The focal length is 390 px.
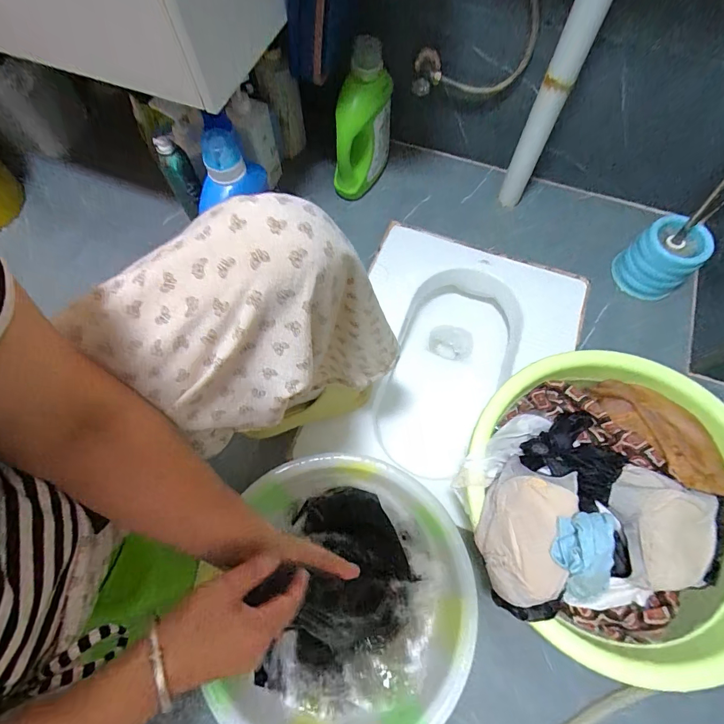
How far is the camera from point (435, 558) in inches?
21.82

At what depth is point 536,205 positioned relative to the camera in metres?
0.88

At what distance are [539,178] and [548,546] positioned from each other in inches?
28.98

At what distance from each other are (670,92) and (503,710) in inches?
41.13

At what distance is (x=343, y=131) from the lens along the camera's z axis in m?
0.81

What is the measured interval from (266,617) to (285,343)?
0.22 metres

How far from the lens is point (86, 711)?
25.4 cm

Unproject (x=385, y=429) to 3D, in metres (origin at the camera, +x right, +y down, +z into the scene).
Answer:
(0.060, 0.172, 1.004)

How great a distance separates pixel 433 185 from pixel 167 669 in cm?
90.0

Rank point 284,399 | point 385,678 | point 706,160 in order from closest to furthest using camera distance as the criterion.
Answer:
point 284,399 → point 385,678 → point 706,160

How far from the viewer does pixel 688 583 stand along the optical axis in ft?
1.59

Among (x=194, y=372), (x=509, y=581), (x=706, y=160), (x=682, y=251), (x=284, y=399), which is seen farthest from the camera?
(x=706, y=160)

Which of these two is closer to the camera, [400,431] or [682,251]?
[682,251]

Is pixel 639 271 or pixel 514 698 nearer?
pixel 514 698

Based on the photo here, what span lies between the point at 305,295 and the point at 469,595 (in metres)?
0.46

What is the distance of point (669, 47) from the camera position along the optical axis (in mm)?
634

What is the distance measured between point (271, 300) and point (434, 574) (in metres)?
0.48

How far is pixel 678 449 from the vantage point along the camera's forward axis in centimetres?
53.3

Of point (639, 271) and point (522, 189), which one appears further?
point (522, 189)

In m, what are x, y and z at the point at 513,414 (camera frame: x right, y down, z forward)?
(0.227, 0.079, 0.588)

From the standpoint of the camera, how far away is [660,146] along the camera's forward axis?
78.6cm

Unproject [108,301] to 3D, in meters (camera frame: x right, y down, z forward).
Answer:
(-0.181, -0.043, 0.279)

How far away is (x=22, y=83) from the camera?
0.91 metres
